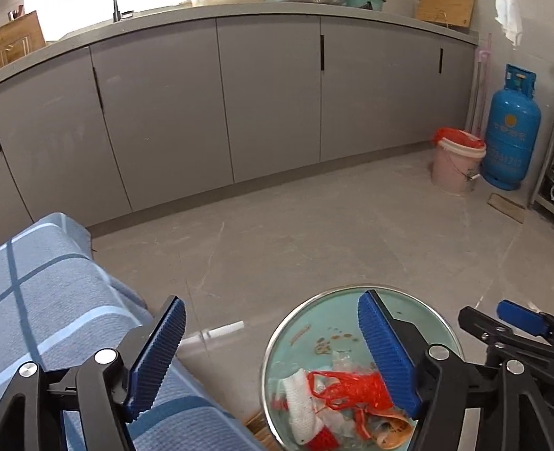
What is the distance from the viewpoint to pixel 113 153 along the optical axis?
872mm

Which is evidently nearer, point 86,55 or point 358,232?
point 86,55

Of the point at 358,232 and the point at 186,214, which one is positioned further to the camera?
the point at 186,214

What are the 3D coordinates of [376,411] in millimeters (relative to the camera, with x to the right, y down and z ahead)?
(123, 229, 291)

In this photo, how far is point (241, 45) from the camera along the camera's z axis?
854mm

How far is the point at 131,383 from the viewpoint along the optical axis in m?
0.069

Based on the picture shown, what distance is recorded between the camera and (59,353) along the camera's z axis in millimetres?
159

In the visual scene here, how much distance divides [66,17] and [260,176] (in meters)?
1.258

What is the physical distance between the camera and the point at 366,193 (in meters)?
1.216

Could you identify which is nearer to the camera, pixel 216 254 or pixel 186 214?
pixel 216 254

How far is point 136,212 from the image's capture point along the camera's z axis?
1053 millimetres

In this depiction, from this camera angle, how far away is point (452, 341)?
0.260m

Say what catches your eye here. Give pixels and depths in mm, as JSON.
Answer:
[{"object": "blue checked tablecloth", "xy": [37, 303], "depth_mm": 193}, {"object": "blue gas cylinder", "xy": [510, 129], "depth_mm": 1039}, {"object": "red plastic bag", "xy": [347, 388], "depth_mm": 336}, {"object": "mint-green trash bin", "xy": [300, 327], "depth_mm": 316}]

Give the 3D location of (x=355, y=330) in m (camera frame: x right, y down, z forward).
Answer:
(0.110, 0.148, 0.381)

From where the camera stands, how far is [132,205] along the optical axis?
1.015 metres

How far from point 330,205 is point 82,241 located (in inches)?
37.01

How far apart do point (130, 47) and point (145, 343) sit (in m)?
0.951

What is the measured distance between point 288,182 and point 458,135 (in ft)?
2.802
